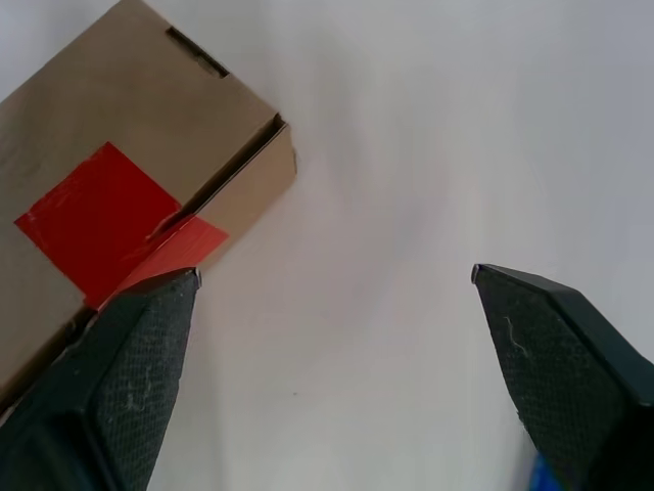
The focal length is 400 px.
- More than 4 inches between the camera and pixel (545,297)? True or false?
- False
- what is distance of pixel (219,149) to the camera
Round it.
- Roughly 5 inches
- How far into the scene is pixel (86,183), counting from the camera? Round it.
- Roughly 5 inches
- Compared with pixel (595,399), is pixel (61,331) closer to the camera? True or false?
- False
- Where along the depth axis is pixel (151,176), counting from the camera? Round it.
- Roughly 5 inches
- How far does the camera sit from pixel (208,174)? Round it.
- Roughly 5 inches
- How far apart, point to point, are pixel (595,399) and pixel (219,149)? Round it.
- Roughly 5 inches
